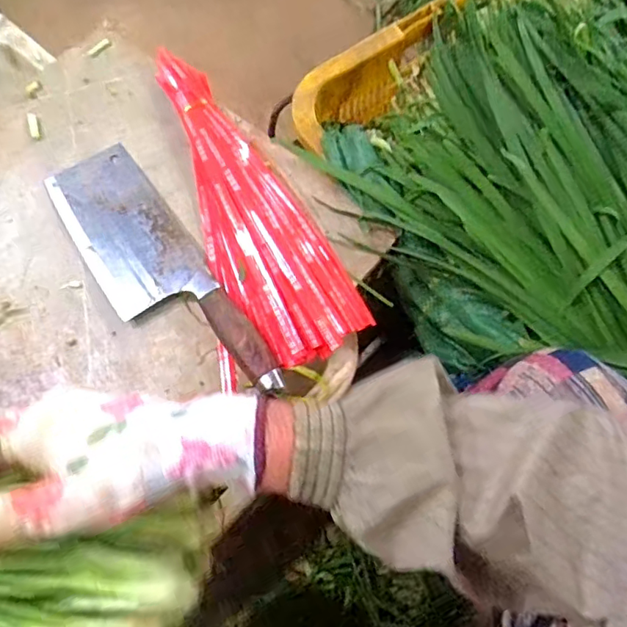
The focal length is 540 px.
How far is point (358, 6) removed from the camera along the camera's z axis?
1137mm

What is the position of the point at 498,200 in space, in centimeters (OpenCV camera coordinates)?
(15.2, -9.2, 44.4)

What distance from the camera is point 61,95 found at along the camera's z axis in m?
0.571

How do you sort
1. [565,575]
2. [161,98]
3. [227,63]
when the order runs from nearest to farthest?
[565,575] → [161,98] → [227,63]

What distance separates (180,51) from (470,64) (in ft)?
2.750

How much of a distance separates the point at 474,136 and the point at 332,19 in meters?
0.791

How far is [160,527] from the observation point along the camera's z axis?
0.290 m

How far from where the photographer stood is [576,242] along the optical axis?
0.422 metres

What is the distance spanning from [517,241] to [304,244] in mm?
179

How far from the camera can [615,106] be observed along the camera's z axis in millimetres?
430

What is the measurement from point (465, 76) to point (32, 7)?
107.0 cm

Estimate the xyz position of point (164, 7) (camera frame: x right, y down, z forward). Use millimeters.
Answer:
(-319, -656, 1162)

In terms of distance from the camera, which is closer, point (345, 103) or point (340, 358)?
point (340, 358)

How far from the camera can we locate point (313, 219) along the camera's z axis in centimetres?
50.6

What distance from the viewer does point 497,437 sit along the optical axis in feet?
0.885

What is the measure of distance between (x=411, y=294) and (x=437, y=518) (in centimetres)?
30.5

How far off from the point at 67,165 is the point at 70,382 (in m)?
0.225

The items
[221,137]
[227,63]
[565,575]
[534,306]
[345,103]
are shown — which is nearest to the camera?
[565,575]

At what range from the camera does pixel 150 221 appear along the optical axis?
19.79 inches

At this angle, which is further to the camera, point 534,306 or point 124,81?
point 124,81

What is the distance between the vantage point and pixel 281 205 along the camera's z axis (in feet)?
1.616

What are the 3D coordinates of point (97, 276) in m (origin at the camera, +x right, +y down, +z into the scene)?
(-0.193, -0.033, 0.482)
